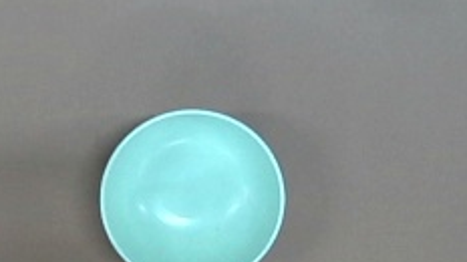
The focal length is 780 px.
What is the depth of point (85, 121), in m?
0.616
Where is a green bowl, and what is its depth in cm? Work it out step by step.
Pixel: (194, 186)
Endpoints: (101, 200), (284, 200)
Apparent size = 284 - 101 = 183 px
Real size ≈ 13.8 cm
Depth = focal length × real size / apparent size = 780 × 13.8 / 183 = 58.8 cm
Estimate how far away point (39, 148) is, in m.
0.621
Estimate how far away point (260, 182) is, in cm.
59.5
